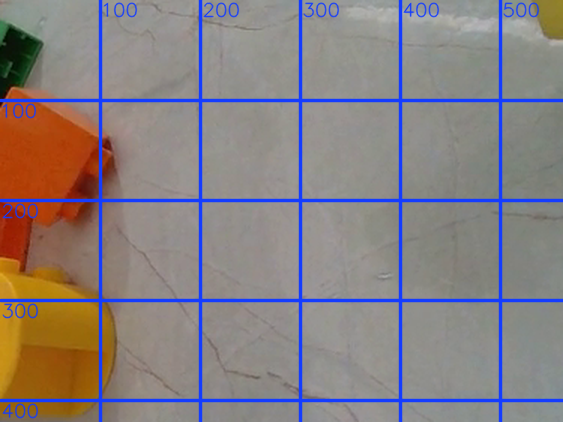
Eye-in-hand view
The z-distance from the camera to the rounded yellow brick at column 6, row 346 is 13.9 cm.
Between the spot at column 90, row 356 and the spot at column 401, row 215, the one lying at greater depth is the spot at column 90, row 356.
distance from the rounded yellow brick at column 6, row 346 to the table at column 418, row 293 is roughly 9.8 cm
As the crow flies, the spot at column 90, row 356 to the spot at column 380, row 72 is 10.9 cm.
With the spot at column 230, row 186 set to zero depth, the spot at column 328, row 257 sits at -2.1 cm.
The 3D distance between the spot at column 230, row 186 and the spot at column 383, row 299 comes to 5.2 cm.
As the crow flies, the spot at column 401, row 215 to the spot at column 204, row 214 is 5.5 cm.
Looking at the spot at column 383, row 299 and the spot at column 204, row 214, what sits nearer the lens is the spot at column 383, row 299.
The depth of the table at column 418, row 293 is 12.0 cm.
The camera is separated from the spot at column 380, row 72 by 13.8 cm.
